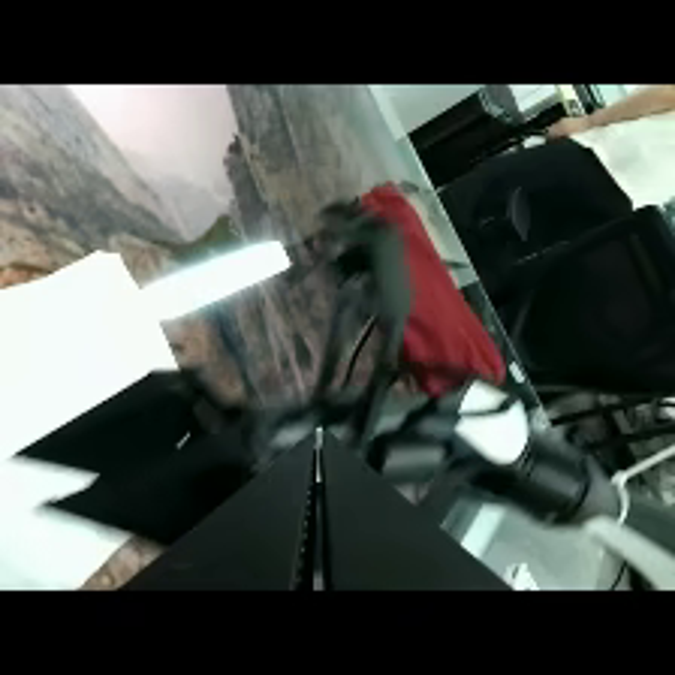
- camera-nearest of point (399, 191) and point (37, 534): point (37, 534)
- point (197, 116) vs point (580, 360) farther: point (580, 360)
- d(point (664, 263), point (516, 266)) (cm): 32
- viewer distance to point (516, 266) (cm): 173
